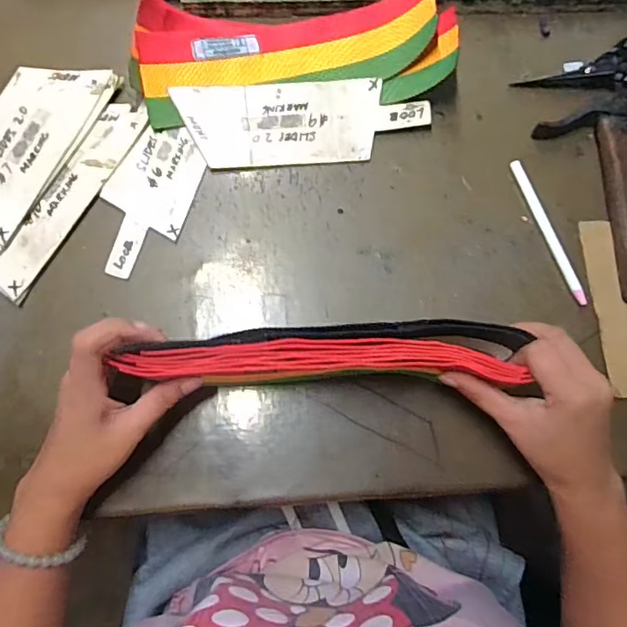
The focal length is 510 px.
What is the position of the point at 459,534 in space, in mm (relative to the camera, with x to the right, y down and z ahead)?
(144, 219, 506)

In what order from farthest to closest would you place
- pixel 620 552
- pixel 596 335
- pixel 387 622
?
pixel 596 335, pixel 620 552, pixel 387 622

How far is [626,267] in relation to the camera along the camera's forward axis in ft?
1.44

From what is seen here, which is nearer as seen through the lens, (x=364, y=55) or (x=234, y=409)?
(x=234, y=409)

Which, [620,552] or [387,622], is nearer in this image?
[387,622]

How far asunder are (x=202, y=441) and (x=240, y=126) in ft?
0.91

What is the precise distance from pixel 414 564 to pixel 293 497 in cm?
14.4

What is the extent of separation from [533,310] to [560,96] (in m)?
0.22

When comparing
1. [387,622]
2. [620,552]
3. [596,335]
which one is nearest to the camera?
[387,622]

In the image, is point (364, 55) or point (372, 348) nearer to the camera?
point (372, 348)

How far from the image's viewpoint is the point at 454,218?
461 millimetres

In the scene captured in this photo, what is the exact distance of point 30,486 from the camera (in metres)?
0.35

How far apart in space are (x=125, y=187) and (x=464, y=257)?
0.30 metres

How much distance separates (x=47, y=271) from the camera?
1.415ft

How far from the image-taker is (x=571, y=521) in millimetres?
370

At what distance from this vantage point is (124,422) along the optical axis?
0.35 metres

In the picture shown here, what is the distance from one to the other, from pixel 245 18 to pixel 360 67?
0.12 meters

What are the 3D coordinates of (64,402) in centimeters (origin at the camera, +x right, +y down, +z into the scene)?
(-16.3, 5.9, 33.5)

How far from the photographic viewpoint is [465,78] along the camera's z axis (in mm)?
495

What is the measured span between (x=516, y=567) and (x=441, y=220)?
33.8 centimetres

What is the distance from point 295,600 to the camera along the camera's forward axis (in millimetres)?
393

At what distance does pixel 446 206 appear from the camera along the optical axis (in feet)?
1.52

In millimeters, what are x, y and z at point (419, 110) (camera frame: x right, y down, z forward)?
(97, -186, 468)
